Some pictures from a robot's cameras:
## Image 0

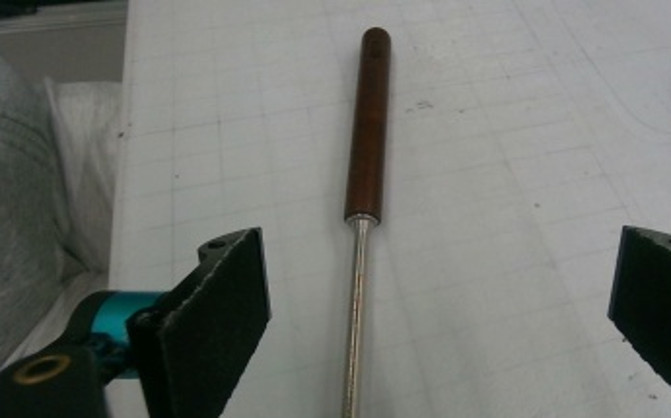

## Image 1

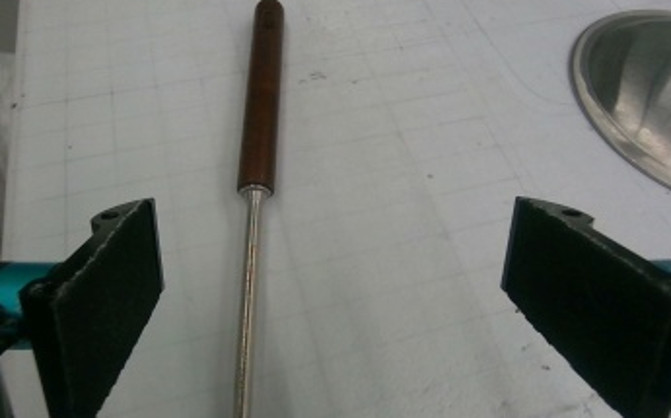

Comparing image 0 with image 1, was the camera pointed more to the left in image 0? yes
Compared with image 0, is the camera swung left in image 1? no
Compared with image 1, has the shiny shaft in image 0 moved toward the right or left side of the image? right
